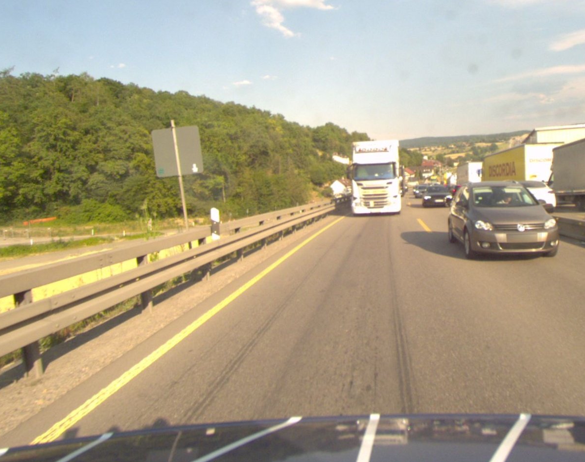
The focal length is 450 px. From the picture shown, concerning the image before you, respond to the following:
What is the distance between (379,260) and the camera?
985cm

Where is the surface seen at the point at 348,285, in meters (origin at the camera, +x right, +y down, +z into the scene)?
(1.03, 0.91, 7.64)

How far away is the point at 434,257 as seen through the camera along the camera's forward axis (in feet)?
31.9

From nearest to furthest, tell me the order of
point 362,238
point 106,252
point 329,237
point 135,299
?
point 135,299, point 362,238, point 329,237, point 106,252

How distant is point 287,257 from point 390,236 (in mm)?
4515

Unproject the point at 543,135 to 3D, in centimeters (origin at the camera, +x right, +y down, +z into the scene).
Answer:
(3504, -1316, 5572)

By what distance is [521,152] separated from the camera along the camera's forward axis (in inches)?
1049

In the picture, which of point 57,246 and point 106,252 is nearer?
point 106,252

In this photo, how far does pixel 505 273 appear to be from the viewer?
7.62 m

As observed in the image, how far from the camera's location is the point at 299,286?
7726 millimetres

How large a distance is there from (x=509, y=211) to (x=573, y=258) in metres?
1.61

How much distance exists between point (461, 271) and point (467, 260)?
1165mm

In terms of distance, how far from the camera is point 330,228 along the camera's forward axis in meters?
18.0

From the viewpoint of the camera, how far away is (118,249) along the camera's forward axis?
65.2 meters

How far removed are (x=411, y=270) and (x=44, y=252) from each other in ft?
265

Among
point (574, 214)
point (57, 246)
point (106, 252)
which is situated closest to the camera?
point (574, 214)

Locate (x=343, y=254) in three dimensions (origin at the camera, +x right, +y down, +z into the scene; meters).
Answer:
(1.38, 0.57, 11.00)

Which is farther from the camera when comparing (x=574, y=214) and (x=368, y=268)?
(x=574, y=214)

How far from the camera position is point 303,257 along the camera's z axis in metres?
10.9

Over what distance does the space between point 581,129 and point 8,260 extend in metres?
79.3

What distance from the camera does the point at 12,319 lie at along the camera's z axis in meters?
4.27

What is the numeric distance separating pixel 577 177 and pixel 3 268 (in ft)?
210

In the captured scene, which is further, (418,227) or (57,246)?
(57,246)
